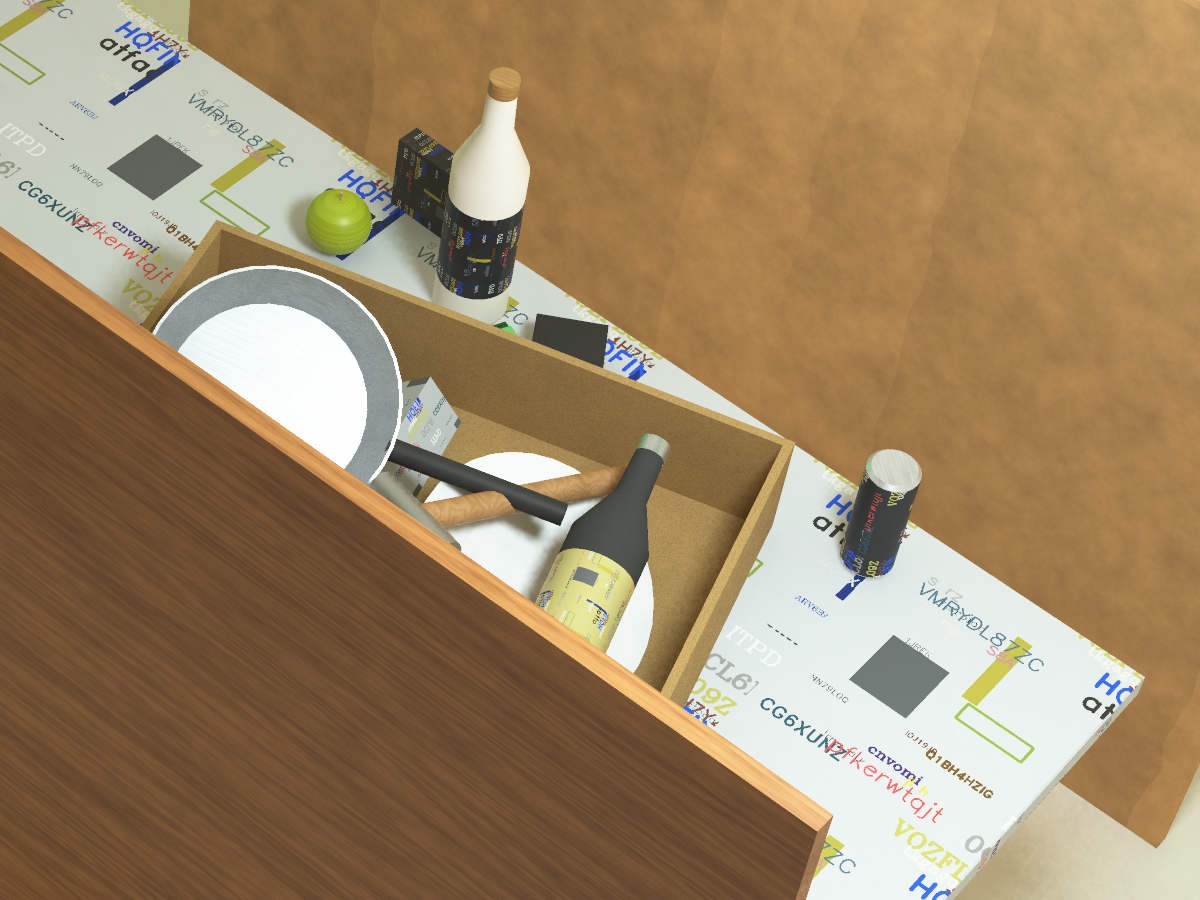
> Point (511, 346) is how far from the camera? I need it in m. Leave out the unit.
3.15
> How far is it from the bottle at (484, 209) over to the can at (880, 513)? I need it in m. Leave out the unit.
0.48
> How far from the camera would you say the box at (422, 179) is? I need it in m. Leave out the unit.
3.36
